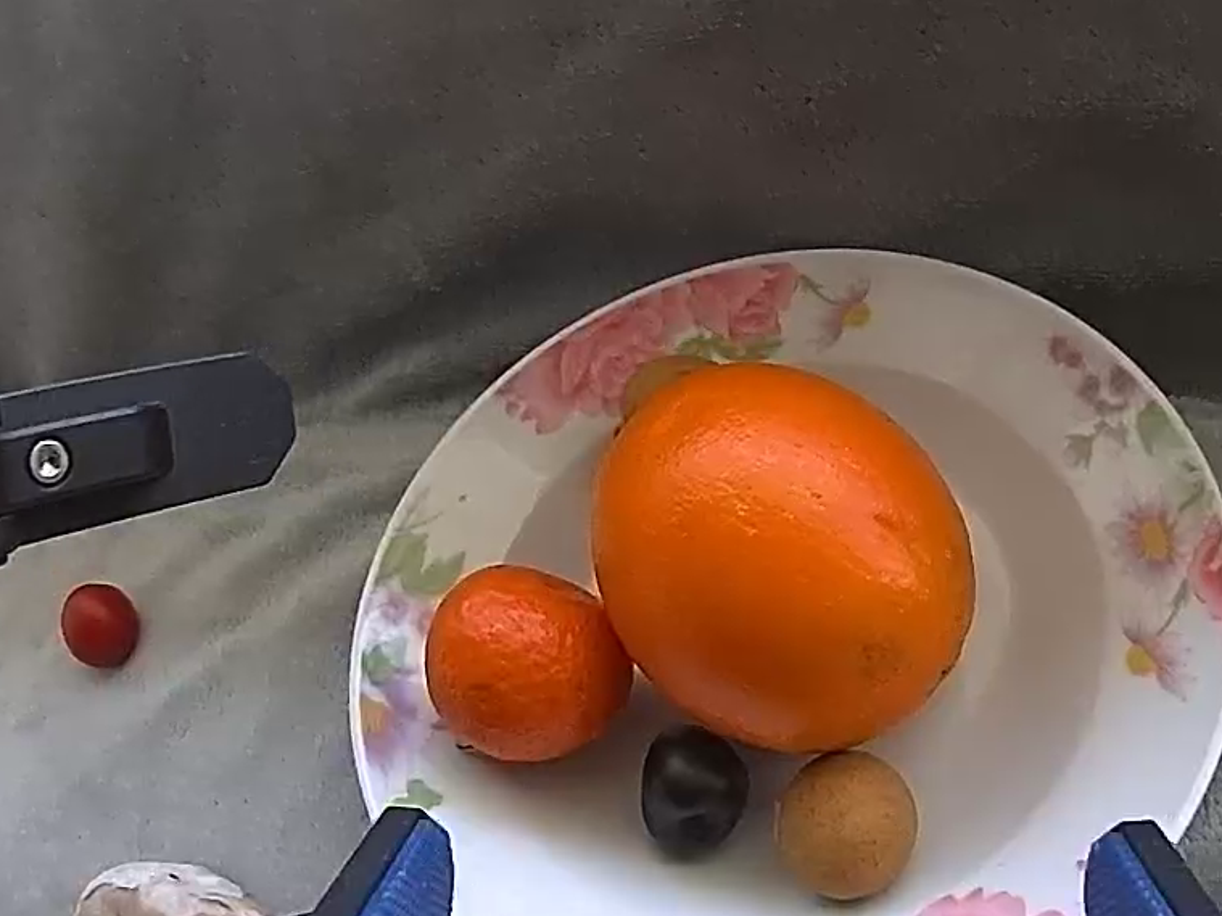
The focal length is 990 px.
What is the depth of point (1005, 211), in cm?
21.4
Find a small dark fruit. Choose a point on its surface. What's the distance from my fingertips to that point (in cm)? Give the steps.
Where the fingertips would meet: at (767, 839), depth: about 12.9 cm
Small dark fruit: at (696, 775), depth: about 18.1 cm
Forward = object depth - fingertip depth = 18.1 - 12.9 = 5.2 cm
Right of the fingertips: about -1.3 cm
Down from the fingertips: about 0.2 cm
Distance = sqrt(forward^2 + right^2 + down^2) = sqrt(5.2^2 + (-1.3)^2 + 0.2^2) = 5.4 cm
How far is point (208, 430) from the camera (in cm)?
11.9
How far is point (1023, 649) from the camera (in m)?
0.192
